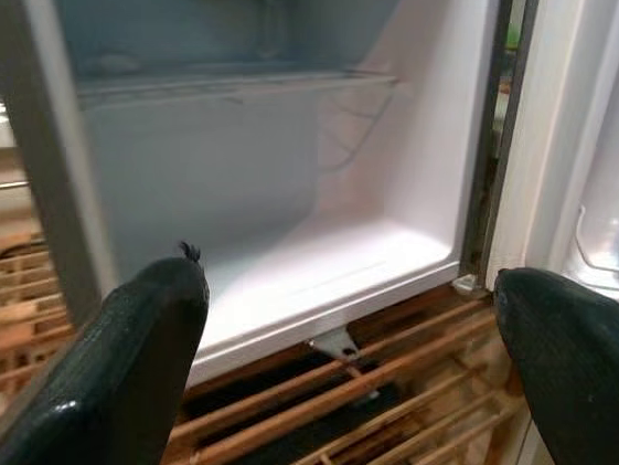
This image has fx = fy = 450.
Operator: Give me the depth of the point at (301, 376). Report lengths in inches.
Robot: 15.1 inches
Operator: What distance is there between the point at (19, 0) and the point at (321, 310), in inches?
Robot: 12.0 inches
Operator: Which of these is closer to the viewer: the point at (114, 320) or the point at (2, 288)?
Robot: the point at (114, 320)
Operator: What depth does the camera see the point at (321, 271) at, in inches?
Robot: 18.4 inches
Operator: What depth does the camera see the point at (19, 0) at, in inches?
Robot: 8.2 inches
